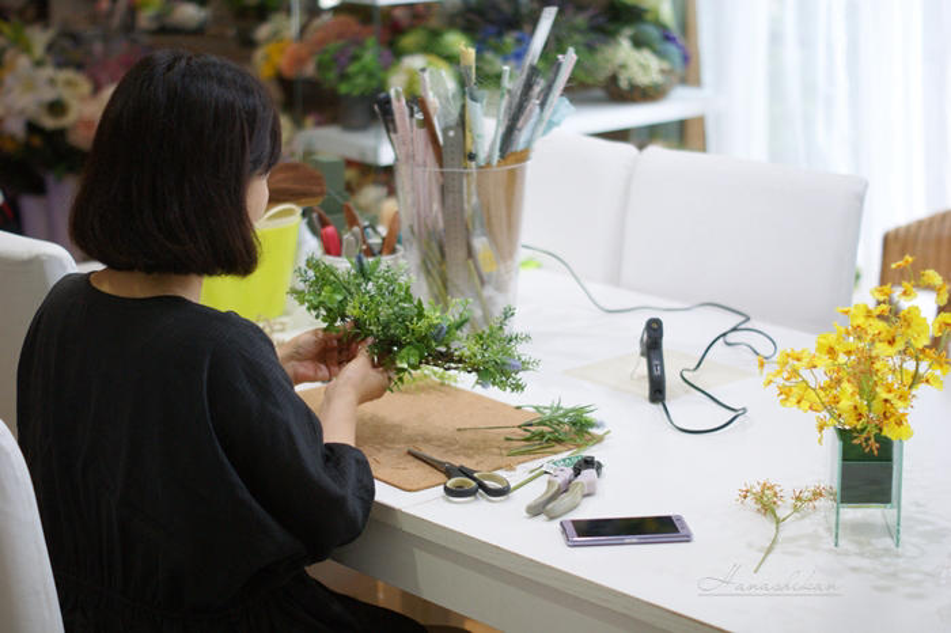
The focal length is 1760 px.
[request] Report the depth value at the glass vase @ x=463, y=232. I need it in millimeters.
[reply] 2533 mm.
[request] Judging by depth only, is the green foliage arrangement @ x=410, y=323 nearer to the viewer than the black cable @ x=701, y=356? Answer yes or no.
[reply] Yes.
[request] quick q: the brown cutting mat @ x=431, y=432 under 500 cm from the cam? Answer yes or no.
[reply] Yes.
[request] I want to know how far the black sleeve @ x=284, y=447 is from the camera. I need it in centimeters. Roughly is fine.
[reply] 191 cm.
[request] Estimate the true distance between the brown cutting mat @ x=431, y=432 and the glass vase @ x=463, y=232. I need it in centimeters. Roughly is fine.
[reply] 40 cm.
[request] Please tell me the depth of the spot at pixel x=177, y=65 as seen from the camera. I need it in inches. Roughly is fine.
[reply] 76 in.
